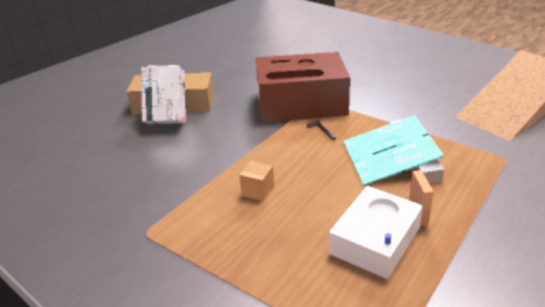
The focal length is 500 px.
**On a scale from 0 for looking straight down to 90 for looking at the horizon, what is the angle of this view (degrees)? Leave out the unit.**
55

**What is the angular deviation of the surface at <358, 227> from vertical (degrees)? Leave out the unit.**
90

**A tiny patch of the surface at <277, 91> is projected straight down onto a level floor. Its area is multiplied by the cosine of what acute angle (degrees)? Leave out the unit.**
90

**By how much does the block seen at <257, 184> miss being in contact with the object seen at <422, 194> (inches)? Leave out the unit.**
6.8

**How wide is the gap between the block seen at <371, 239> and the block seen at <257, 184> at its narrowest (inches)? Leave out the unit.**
4.5

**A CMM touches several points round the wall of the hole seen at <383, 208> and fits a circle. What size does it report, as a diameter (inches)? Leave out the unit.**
1.4

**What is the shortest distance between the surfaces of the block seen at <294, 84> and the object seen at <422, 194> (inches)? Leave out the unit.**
8.8

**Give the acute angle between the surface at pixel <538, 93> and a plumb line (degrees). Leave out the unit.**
73

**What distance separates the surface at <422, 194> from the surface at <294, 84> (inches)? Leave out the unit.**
11.1

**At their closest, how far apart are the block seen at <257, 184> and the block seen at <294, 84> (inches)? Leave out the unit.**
5.8

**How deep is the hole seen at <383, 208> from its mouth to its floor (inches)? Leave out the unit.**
0.3

